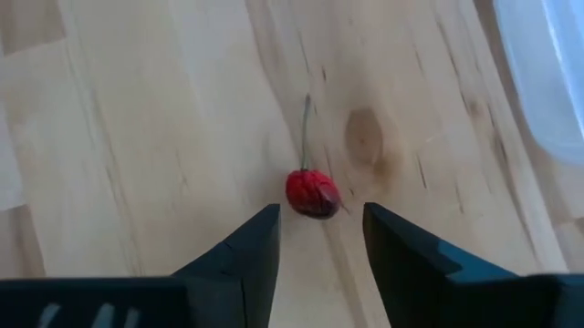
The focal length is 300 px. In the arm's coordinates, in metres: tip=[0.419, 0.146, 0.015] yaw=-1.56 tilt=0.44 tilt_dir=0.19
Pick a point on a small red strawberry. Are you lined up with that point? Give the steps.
Small red strawberry: pixel (313, 196)
Where the gripper would land: (324, 214)
Error right in the image ≈ -0.005 m
Error up in the image ≈ 0.008 m
Image right, in the arm's axes = (cos(yaw), sin(yaw)) = (cos(-1.56), sin(-1.56)) = (0.011, -1.000)
Image up, in the arm's axes = (-sin(yaw), cos(yaw)) = (1.000, 0.011)
Move = error right · image right + error up · image up = -0.005 · (0.011, -1.000) + 0.008 · (1.000, 0.011) = (0.008, 0.005) m
Goal = tip + move = (0.419, 0.146) + (0.008, 0.005) = (0.427, 0.151) m
Distance to move = √(0.008² + 0.005²) = 0.009 m
Lined up (within 0.02 m)? 0.009 < 0.02, so yes
